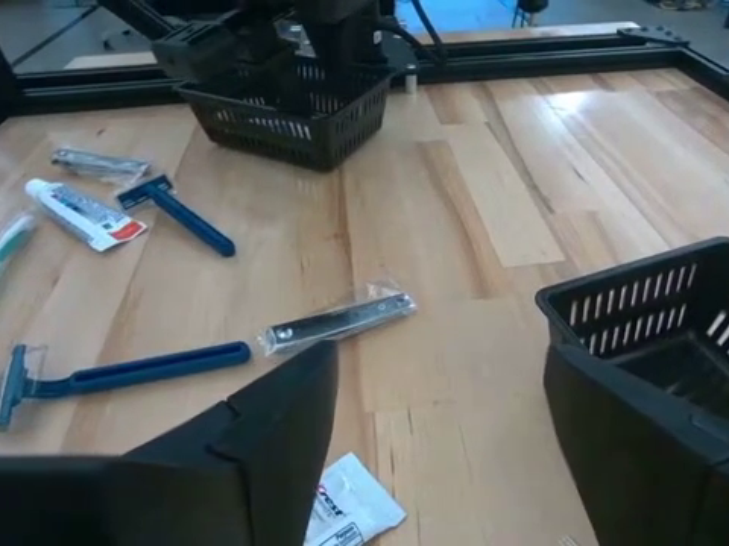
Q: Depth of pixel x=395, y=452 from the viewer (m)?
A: 0.215 m, roughly.
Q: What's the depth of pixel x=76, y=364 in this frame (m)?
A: I'd say 0.269 m.
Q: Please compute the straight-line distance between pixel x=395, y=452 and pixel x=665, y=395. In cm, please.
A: approx 15.7 cm
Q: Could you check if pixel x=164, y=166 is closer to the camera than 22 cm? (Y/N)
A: N.
